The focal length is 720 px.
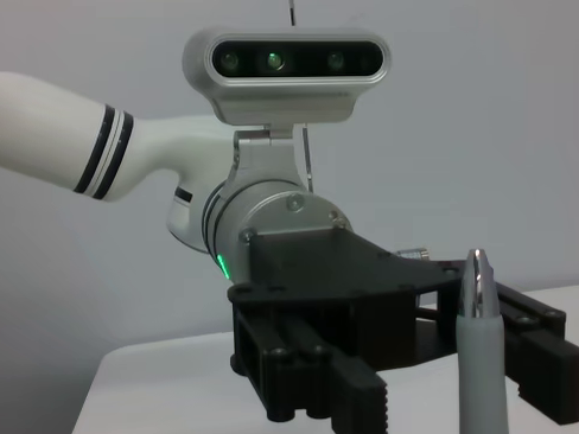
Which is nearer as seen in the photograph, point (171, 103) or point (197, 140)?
point (197, 140)

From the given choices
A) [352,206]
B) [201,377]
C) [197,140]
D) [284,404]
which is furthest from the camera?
[352,206]

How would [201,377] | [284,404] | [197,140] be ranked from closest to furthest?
[284,404] < [197,140] < [201,377]

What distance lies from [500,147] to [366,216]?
16.5cm

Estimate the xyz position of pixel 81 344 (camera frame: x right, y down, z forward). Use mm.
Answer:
(-225, 138, 790)

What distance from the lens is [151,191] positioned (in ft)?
2.50

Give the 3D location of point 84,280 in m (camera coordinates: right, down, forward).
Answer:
(-0.217, 0.067, 0.772)

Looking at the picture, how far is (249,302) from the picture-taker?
223 millimetres

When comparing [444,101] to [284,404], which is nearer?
[284,404]

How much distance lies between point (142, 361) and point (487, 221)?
40.5 cm

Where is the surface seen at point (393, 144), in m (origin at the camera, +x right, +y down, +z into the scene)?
(0.114, -0.080, 0.781)

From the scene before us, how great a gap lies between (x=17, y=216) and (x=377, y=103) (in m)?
0.39

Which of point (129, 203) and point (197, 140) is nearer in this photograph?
point (197, 140)

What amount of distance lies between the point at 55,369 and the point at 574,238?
597 mm

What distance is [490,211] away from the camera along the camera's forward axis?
0.81 metres

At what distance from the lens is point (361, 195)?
797 mm

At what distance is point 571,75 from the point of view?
770 millimetres

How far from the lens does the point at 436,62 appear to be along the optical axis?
0.76m

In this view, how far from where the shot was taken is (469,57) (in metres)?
0.76

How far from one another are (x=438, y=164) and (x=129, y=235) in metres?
0.34

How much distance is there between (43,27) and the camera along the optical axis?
0.71 metres

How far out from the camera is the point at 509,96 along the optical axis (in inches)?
30.42

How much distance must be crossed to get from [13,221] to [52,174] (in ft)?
1.20
